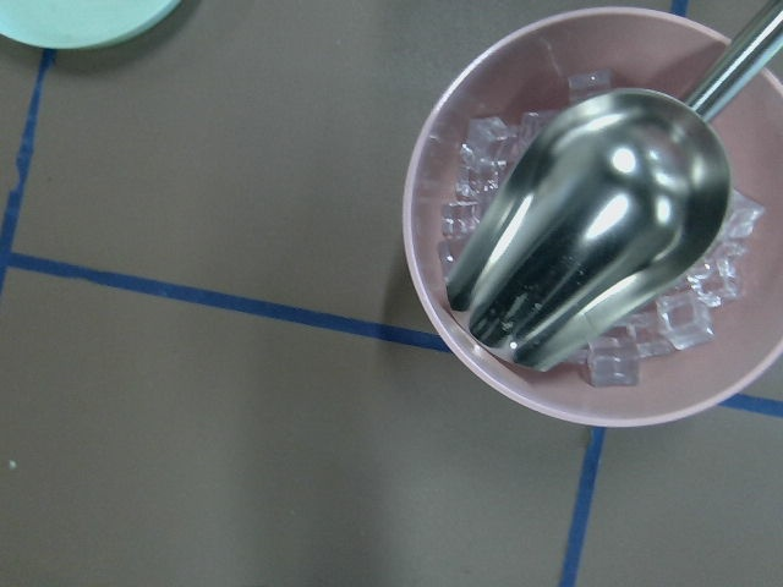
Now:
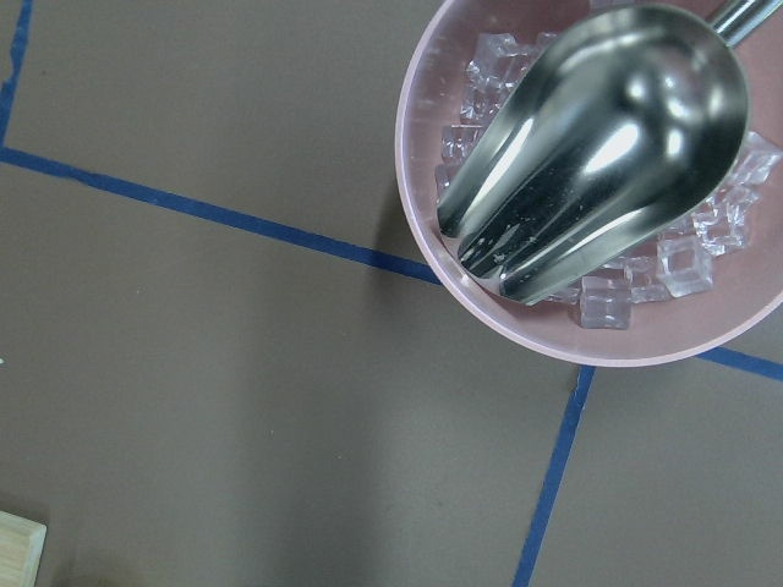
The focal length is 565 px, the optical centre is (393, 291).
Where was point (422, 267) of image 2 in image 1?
[432, 337]
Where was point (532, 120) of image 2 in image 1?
[531, 195]
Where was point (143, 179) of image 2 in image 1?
[152, 272]
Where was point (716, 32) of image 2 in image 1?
[692, 109]
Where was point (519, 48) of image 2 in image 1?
[507, 130]
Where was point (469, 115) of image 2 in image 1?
[465, 193]
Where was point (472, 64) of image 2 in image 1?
[465, 146]
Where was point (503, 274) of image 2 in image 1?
[513, 342]
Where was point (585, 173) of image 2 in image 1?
[583, 241]
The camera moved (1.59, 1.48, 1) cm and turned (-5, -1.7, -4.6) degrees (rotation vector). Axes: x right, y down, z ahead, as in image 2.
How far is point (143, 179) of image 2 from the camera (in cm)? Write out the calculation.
In image 1: (152, 272)
Lens distortion: small
With the camera's turn undone = (152, 272) rotated by (5, 1.7, 4.6) degrees = (174, 204)
Disparity in x = 174 - 143 = 31 px
Pixels from centre = 174 - 393 = -219 px
Depth = (focal length * move right - pixels from centre * move ahead) / disparity = (565 * 1.59 - (-219) * 1) / 31 = (898.35 - (-219)) / 31 = 1117.35 / 31 = 36.0 cm
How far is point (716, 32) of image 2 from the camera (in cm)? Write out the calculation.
In image 1: (692, 109)
Lens distortion: small
With the camera's turn undone = (692, 109) rotated by (5, 1.7, 4.6) degrees = (740, 76)
Disparity in y = 76 - 32 = 44 px
Pixels from centre = 76 - 291 = -215 px
Depth = (focal length * move down - pixels from centre * move ahead) / disparity = (565 * 1.48 - (-215) * 1) / 44 = (836.2 - (-215)) / 44 = 1051.2 / 44 = 23.9 cm
